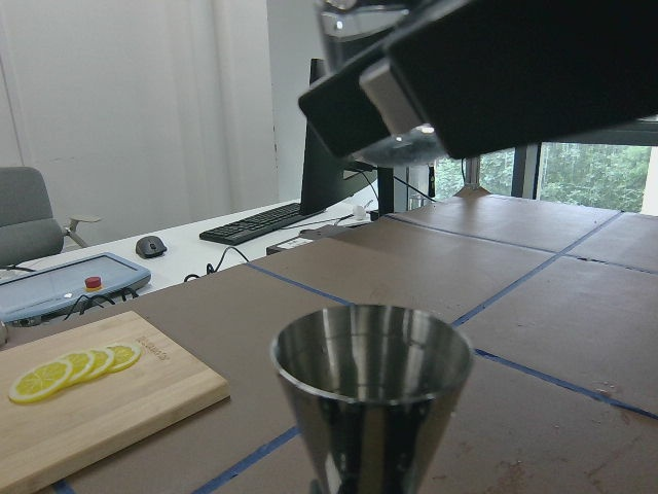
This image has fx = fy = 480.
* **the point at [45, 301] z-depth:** 906 mm
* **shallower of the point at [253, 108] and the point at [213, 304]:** the point at [213, 304]
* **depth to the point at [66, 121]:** 2332 mm
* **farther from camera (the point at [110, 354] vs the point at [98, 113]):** the point at [98, 113]
